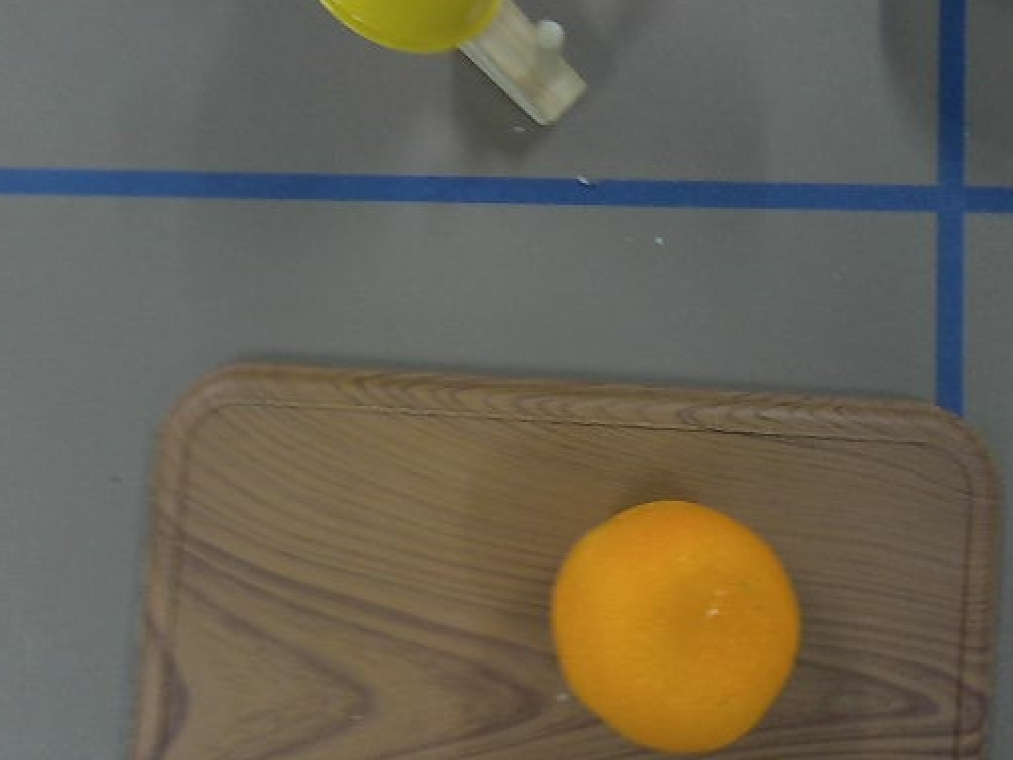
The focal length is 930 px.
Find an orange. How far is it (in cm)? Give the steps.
Pixel: (674, 602)
Opposite edges: (572, 547), (775, 699)
Apparent size = sqrt((775 - 572)^2 + (699 - 547)^2) = 254 px
Physical size: about 7.4 cm
Depth = focal length * physical size / apparent size = 930 * 7.4 / 254 = 27.1 cm
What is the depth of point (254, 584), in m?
0.331
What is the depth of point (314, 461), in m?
0.332
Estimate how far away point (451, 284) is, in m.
0.349
